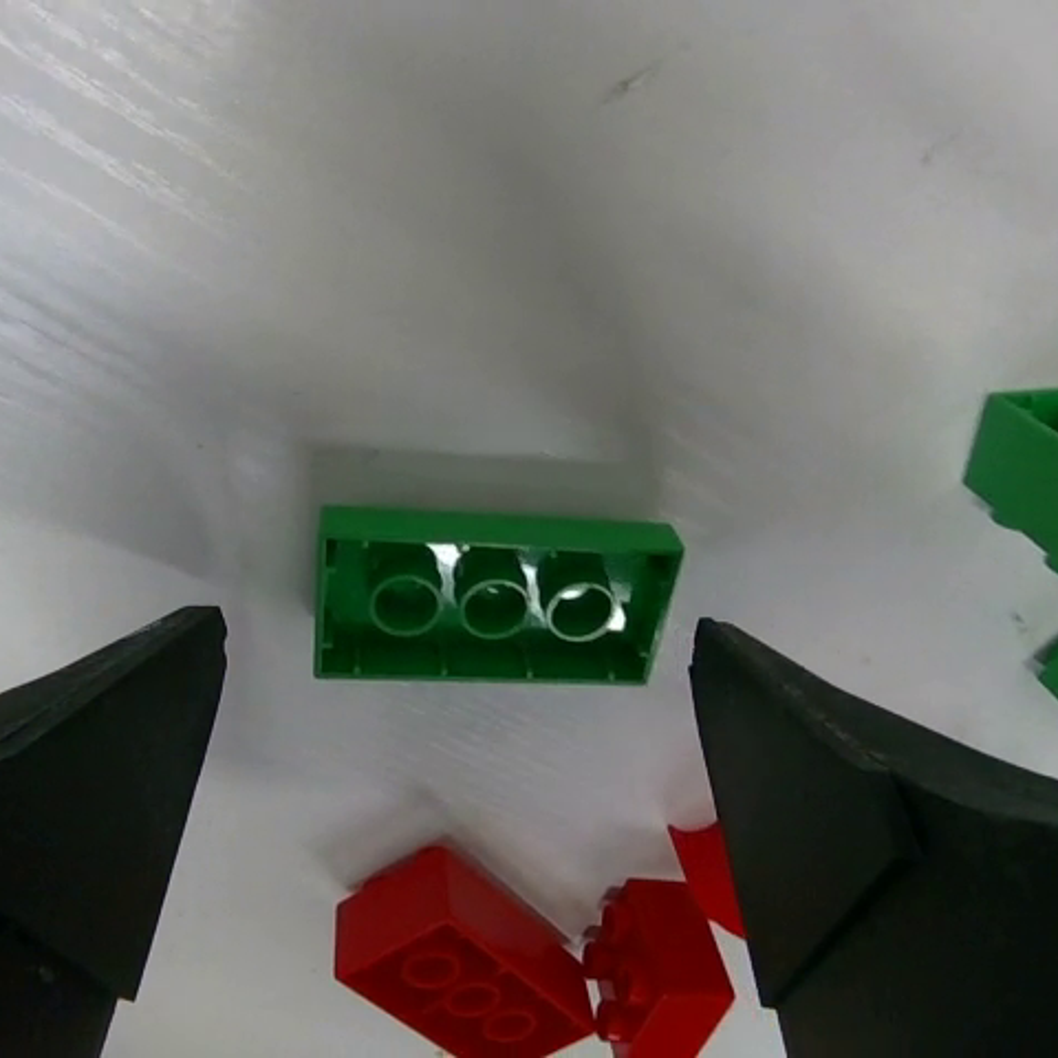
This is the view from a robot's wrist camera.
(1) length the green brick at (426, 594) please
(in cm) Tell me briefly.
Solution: 6.2 centimeters end to end.
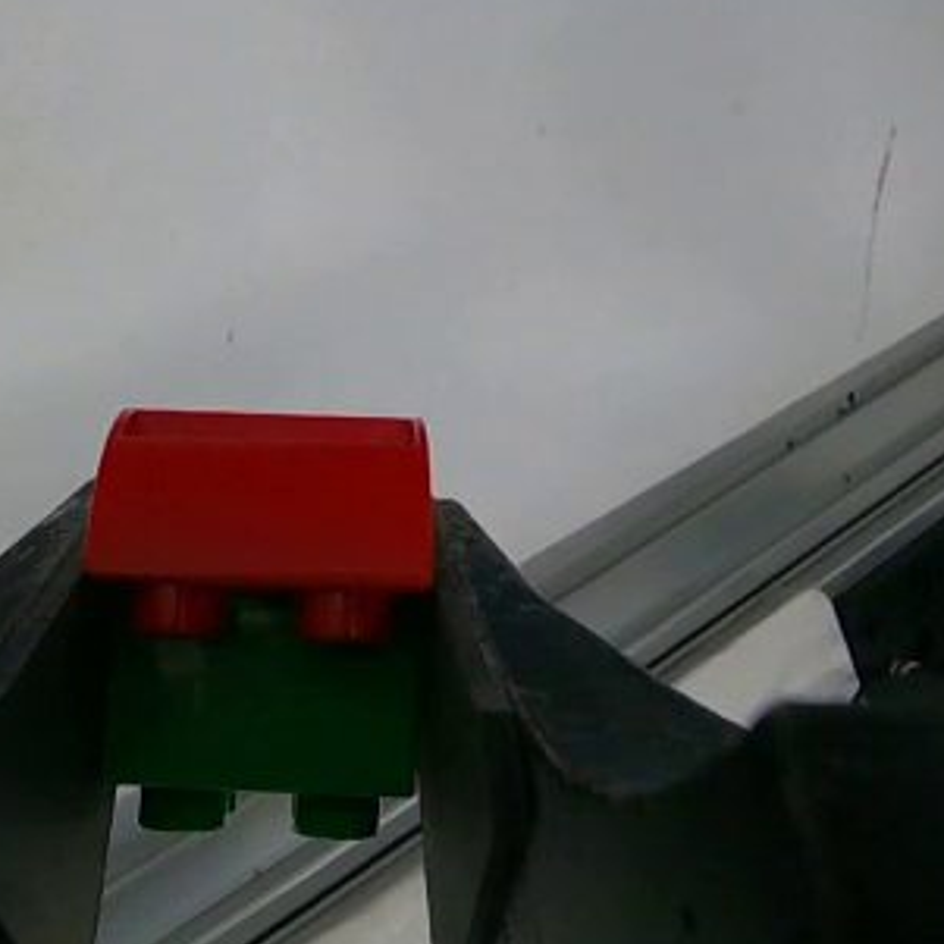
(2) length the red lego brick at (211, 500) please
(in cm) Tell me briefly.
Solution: 3.3 centimeters end to end.
